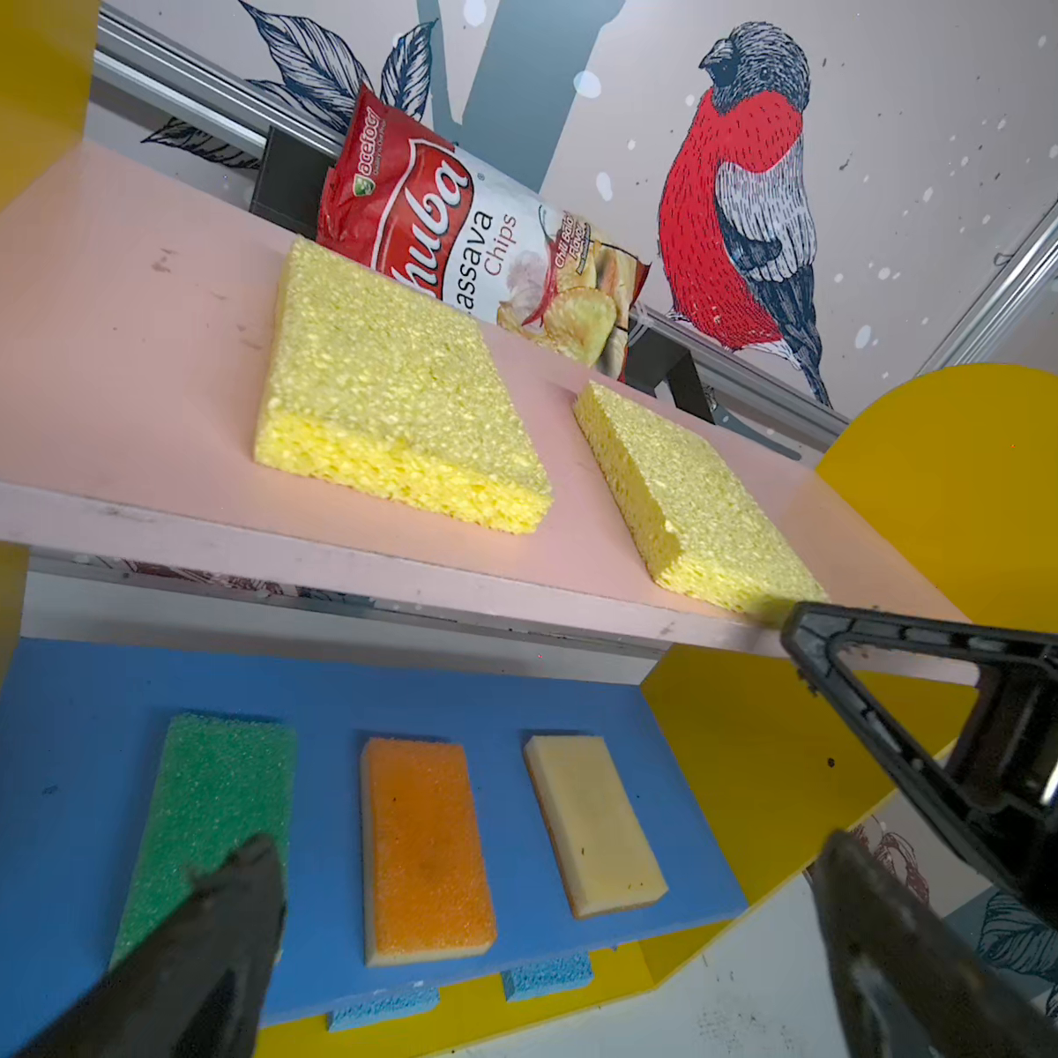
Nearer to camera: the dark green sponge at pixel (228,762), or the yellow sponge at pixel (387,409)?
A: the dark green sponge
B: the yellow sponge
B
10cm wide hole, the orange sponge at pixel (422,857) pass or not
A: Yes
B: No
A
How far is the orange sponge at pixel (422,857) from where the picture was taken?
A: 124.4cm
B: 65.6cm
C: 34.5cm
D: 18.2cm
C
